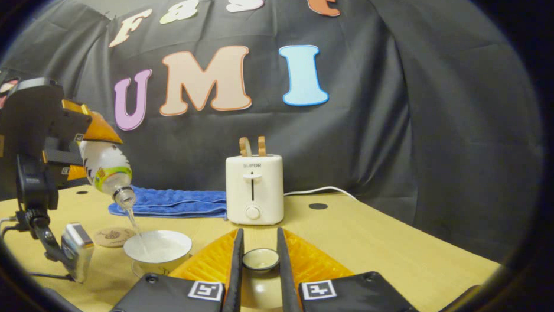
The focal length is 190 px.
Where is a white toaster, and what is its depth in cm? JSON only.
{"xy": [254, 188], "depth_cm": 42.0}
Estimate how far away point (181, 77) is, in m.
0.727
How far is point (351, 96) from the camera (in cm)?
68.4
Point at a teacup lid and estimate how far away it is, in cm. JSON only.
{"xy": [260, 260], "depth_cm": 11.5}
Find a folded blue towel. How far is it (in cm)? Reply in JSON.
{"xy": [170, 203], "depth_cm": 49.9}
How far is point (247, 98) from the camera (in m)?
0.733
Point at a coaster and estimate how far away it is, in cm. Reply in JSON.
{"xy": [111, 236], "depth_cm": 26.9}
